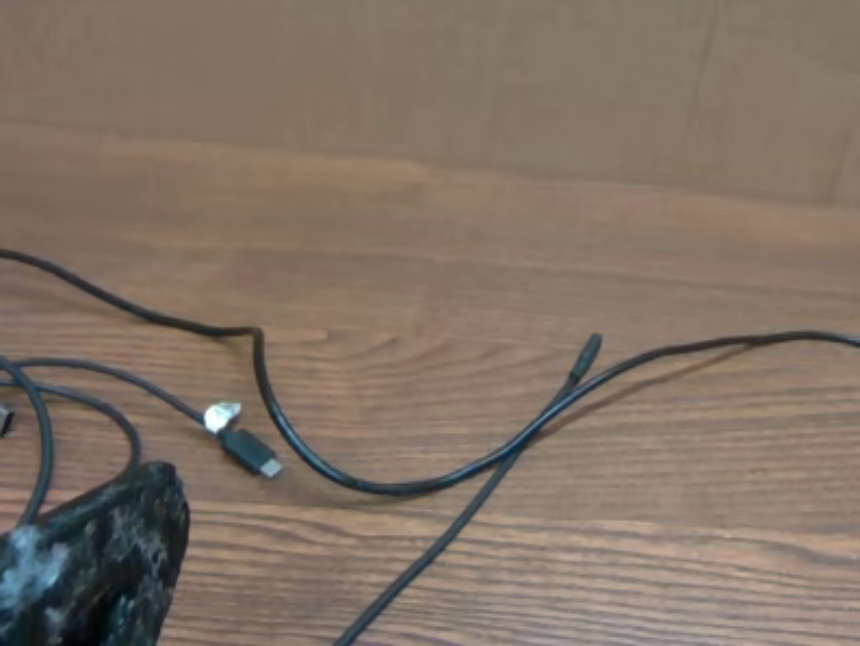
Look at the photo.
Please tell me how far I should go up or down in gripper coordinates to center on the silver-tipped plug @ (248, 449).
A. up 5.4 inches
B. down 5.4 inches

B

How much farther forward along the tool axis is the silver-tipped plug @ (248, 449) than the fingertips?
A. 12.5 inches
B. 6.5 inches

B

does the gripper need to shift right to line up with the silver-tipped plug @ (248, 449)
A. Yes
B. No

B

